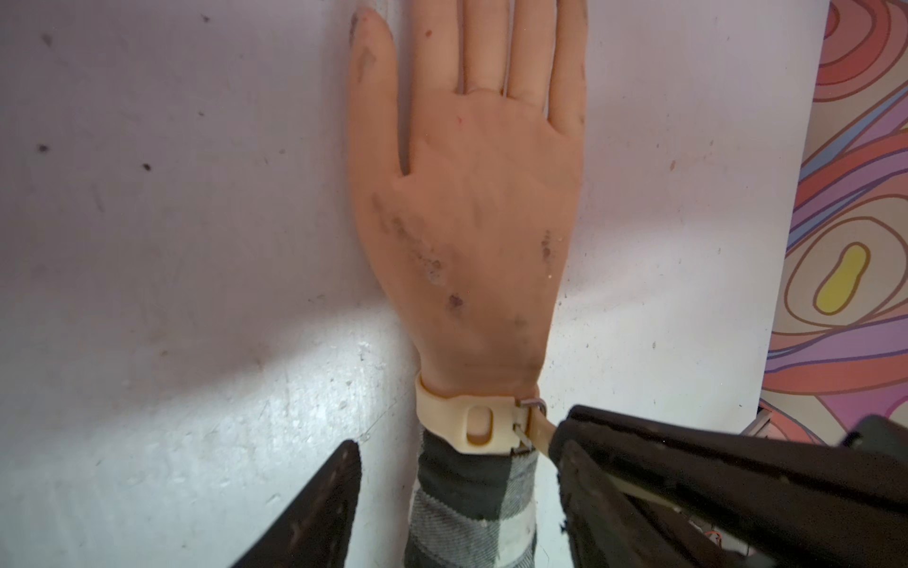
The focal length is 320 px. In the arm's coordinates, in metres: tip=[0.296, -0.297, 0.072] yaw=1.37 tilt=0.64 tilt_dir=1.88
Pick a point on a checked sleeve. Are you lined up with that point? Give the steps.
Checked sleeve: at (467, 496)
Going straight down, the gripper lands at: (385, 382)
Offset right in the picture ≈ 0.017 m
Offset up in the picture ≈ -0.034 m
Picture right, in the arm's axes = (cos(yaw), sin(yaw)) = (cos(1.37), sin(1.37)) = (0.199, 0.980)
Picture up, in the arm's axes = (-sin(yaw), cos(yaw)) = (-0.980, 0.199)
Move = offset right * picture right + offset up * picture up = 0.017 * (0.199, 0.980) + (-0.034) * (-0.980, 0.199) = (0.037, 0.010) m
Target = tip + move = (0.296, -0.297) + (0.037, 0.010) = (0.333, -0.287) m
Distance to move = sqrt(0.037^2 + 0.010^2) = 0.038 m
Lined up (within 0.02 m)? 0.038 >= 0.02, so no
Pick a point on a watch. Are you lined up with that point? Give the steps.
Watch: at (472, 426)
Going straight down, the gripper lands at: (385, 382)
Offset right in the picture ≈ 0.021 m
Offset up in the picture ≈ -0.008 m
Picture right, in the arm's axes = (cos(yaw), sin(yaw)) = (cos(1.37), sin(1.37)) = (0.199, 0.980)
Picture up, in the arm's axes = (-sin(yaw), cos(yaw)) = (-0.980, 0.199)
Move = offset right * picture right + offset up * picture up = 0.021 * (0.199, 0.980) + (-0.008) * (-0.980, 0.199) = (0.012, 0.019) m
Target = tip + move = (0.296, -0.297) + (0.012, 0.019) = (0.308, -0.278) m
Distance to move = sqrt(0.012^2 + 0.019^2) = 0.022 m
Lined up (within 0.02 m)? 0.022 >= 0.02, so no
